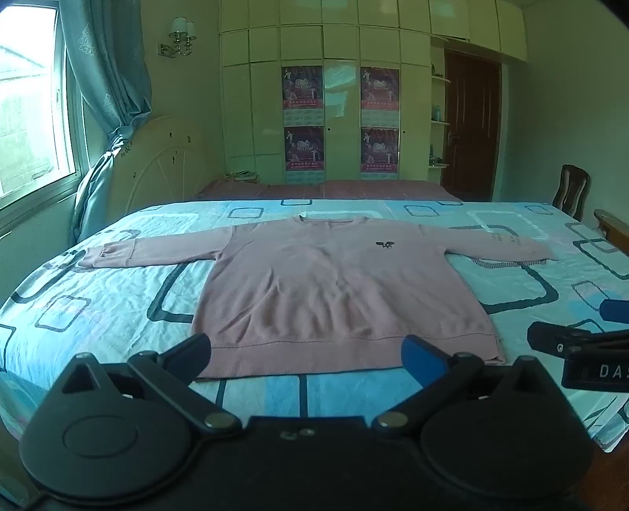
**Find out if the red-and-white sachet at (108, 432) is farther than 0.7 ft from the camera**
This photo doesn't show any red-and-white sachet.

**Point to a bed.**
(117, 298)

